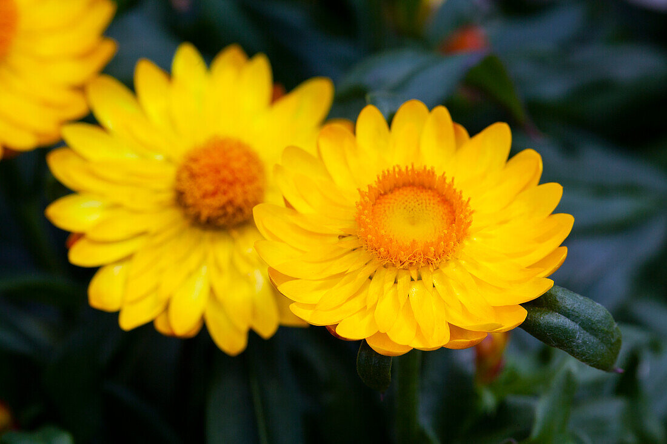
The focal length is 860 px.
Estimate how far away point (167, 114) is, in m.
0.175
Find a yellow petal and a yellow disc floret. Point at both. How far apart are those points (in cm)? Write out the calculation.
Yellow petal: pixel (94, 143), depth: about 17.0 cm
Yellow disc floret: pixel (412, 218), depth: about 15.0 cm
Offset across the image: about 6.3 cm
Depth offset = 17.0 - 15.0 = 2.0 cm
Distance = sqrt(offset across the image^2 + depth offset^2) = sqrt(6.3^2 + 2.0^2) = 6.6 cm
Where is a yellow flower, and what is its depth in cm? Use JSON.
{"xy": [412, 231], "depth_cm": 14.8}
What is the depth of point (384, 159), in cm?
14.9
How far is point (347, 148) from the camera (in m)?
0.147
